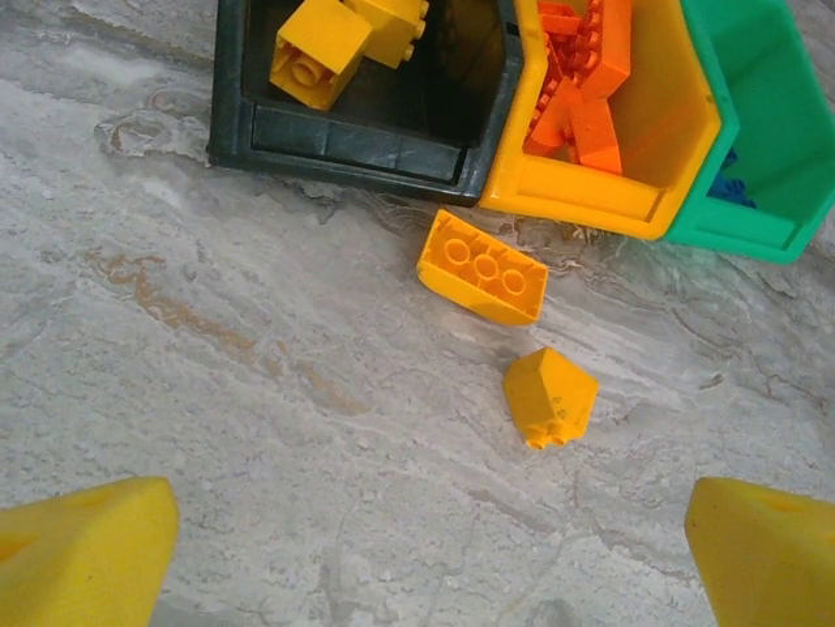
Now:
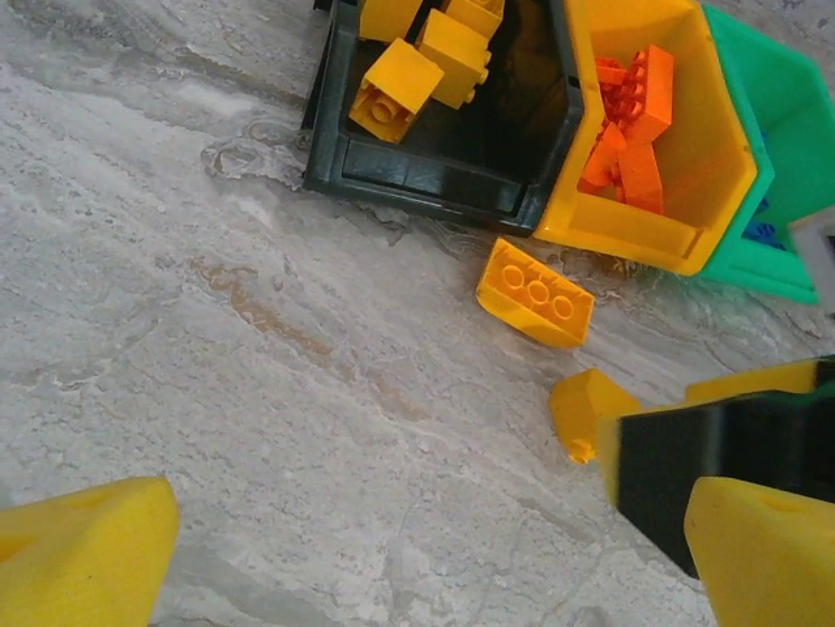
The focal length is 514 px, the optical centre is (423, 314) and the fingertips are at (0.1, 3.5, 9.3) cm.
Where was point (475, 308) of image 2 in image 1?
[419, 288]
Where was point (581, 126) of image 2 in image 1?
[522, 79]
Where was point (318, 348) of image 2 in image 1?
[239, 342]
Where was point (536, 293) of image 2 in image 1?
[484, 268]
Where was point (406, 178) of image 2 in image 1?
[327, 147]
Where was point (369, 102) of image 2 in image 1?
[290, 63]
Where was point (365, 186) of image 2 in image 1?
[280, 157]
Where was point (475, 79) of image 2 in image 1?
[411, 32]
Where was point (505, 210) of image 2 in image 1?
[444, 178]
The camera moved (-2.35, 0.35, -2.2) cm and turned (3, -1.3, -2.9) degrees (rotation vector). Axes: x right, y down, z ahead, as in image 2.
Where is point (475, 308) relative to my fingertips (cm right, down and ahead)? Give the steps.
Match in image 1: (419, 288)
Lens distortion: small
With the camera's turn undone = (419, 288) rotated by (-3, 1.3, 2.9) degrees = (431, 315)
Disparity in x = 431 - 475 = -44 px
Pixels from centre = 431 - 423 = 8 px
Depth = (focal length × move right - pixels from centre × move ahead) / disparity = (514 × (-2.35) - 8 × (-2.2)) / (-44) = (-1207.9 - (-17.6)) / (-44) = -1190.3 / (-44) = 27.1 cm
Right of the camera = (x - centre x) × depth / focal length = (475 - 423) × 27.1 / 514 = 2.7 cm
Down from the camera = (y - centre y) × depth / focal length = (308 - 314) × 27.1 / 514 = -0.3 cm
Offset = (right, down, depth) - fingertips = (2.7, -0.3, 27.1) - (0.1, 3.5, 9.3) = (2.6, -3.8, 17.8) cm
Between the fingers? no
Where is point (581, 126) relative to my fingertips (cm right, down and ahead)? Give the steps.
Match in image 1: (522, 79)
Lens distortion: small
With the camera's turn undone = (522, 79) rotated by (-3, 1.3, 2.9) degrees = (543, 115)
Disparity in x = 543 - 581 = -38 px
Pixels from centre = 543 - 423 = 120 px
Depth = (focal length × move right - pixels from centre × move ahead) / disparity = (514 × (-2.35) - 120 × (-2.2)) / (-38) = (-1207.9 - (-264)) / (-38) = -943.9 / (-38) = 24.8 cm
Right of the camera = (x - centre x) × depth / focal length = (581 - 423) × 24.8 / 514 = 7.6 cm
Down from the camera = (y - centre y) × depth / focal length = (126 - 314) × 24.8 / 514 = -9.1 cm
Offset = (right, down, depth) - fingertips = (7.6, -9.1, 24.8) - (0.1, 3.5, 9.3) = (7.5, -12.6, 15.5) cm
Between the fingers? no
